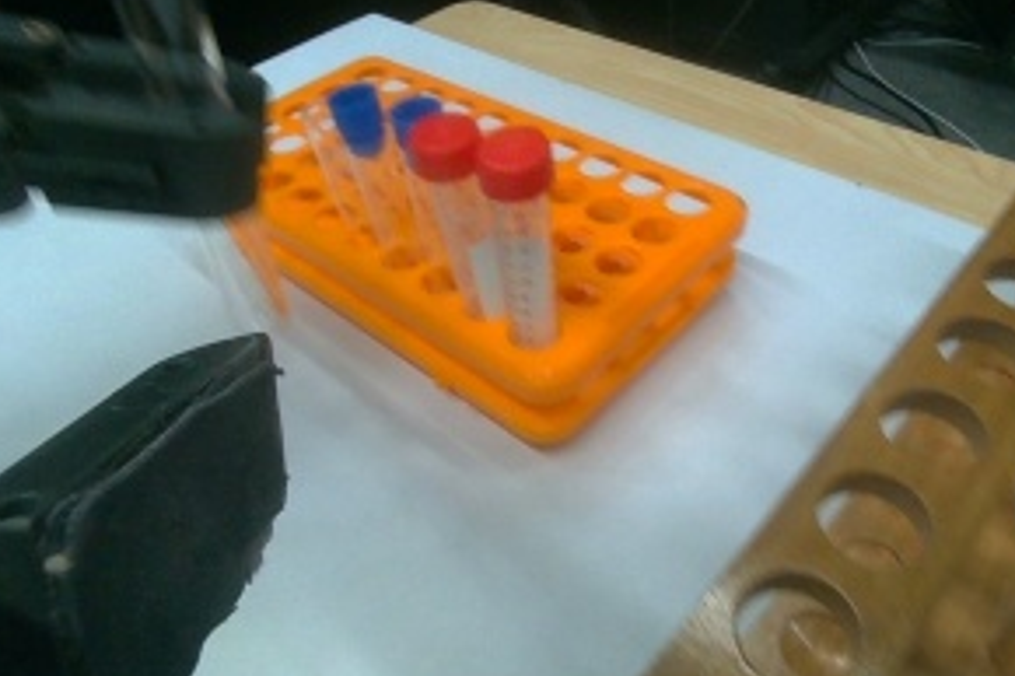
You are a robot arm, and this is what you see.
the red cap @ (516,155) range from camera ... 20.0 centimetres
the orange tube rack @ (649,225) range from camera ... 29.5 centimetres
the red cap @ (516,155) width (real) ... 1.9 centimetres
